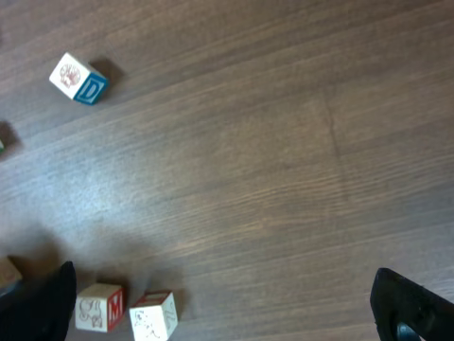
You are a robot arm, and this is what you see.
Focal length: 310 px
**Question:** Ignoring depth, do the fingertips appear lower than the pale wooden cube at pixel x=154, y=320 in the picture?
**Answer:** No.

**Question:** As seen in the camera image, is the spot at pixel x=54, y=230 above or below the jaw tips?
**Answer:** The spot at pixel x=54, y=230 appears above the jaw tips in the camera image.

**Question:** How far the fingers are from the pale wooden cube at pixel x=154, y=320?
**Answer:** 19.4 cm, roughly.

